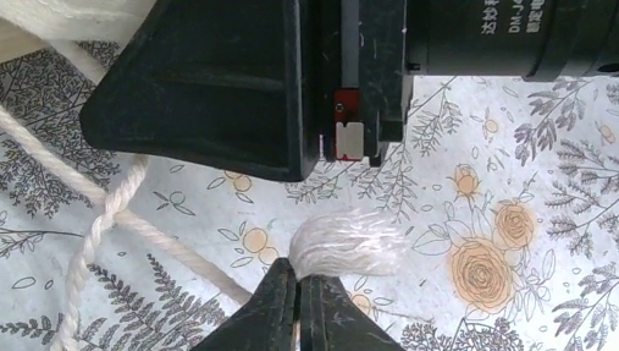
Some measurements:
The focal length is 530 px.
**Camera distance of point (x=75, y=34)?
A: 5.5cm B: 8.7cm C: 13.9cm D: 3.4cm**
C

**What is the distance between the camera and point (x=31, y=319)?
A: 9.6cm B: 44.7cm C: 96.5cm D: 20.7cm**
D

**For my depth test, please say which of point (x=404, y=343) and point (x=618, y=140) is the farther object.
A: point (x=618, y=140) B: point (x=404, y=343)**
A

**Estimate the camera's range to point (x=391, y=158).
A: 18.4cm B: 29.6cm**
B

**Depth check: is point (x=561, y=174) in front of point (x=368, y=4) from the camera's point of view?
A: Yes B: No**
B

**Compute the norm of the vector from point (x=31, y=319) to point (x=404, y=343).
A: 27.3cm B: 44.4cm C: 72.0cm D: 16.8cm**
D

**Point (x=561, y=174) from point (x=391, y=158), distance?
A: 12.3cm B: 18.7cm**
A

**Estimate the distance that separates point (x=75, y=34) and point (x=618, y=140).
A: 36.1cm B: 71.2cm C: 18.3cm**
A

